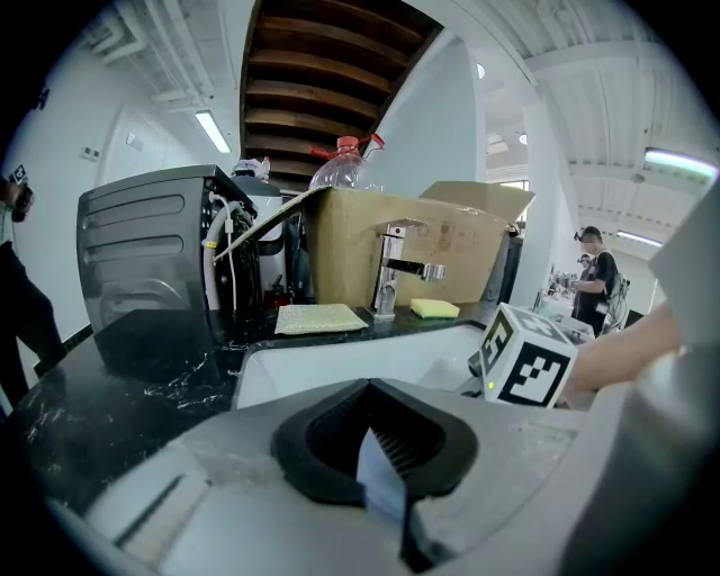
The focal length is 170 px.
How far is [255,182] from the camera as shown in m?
0.869

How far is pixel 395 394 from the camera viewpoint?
0.081 meters

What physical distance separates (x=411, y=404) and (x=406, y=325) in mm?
234

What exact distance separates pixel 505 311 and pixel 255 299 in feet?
2.885

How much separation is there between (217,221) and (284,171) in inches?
69.70

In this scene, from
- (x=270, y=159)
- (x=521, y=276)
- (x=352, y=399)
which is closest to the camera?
(x=352, y=399)

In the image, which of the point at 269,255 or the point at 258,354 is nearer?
the point at 258,354

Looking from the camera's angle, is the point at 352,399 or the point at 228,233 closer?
the point at 352,399

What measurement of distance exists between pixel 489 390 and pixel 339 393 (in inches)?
4.69

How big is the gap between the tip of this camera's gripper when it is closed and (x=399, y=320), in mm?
214

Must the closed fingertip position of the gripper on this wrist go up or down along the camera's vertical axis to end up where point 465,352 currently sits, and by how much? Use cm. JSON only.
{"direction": "down", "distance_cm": 8.6}

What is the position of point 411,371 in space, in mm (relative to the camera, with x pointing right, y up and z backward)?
(93, -159, -308)

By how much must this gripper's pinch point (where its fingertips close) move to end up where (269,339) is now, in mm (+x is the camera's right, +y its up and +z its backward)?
(-129, -9, -88)

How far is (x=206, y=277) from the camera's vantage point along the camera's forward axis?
322mm

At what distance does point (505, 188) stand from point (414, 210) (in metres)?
0.584

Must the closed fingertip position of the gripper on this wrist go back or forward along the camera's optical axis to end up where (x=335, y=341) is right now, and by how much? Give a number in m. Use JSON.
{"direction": "forward", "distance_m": 0.123}

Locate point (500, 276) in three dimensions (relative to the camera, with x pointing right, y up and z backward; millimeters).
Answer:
(940, 102, -987)

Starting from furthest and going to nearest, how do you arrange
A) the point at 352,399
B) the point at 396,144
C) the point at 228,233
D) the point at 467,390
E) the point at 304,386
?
the point at 396,144 > the point at 228,233 > the point at 304,386 > the point at 467,390 > the point at 352,399

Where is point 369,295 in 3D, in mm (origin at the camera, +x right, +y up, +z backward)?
(12, -9, -364)

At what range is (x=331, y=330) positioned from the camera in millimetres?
231

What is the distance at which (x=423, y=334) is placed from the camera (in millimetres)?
303

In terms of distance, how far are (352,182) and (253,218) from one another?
2.602 ft

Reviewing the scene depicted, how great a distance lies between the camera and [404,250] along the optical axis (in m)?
0.348

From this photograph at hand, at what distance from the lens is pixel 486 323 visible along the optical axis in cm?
33.8

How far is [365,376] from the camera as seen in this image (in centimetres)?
26.9

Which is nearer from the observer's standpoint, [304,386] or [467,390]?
[467,390]

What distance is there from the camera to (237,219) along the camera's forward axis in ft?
1.597
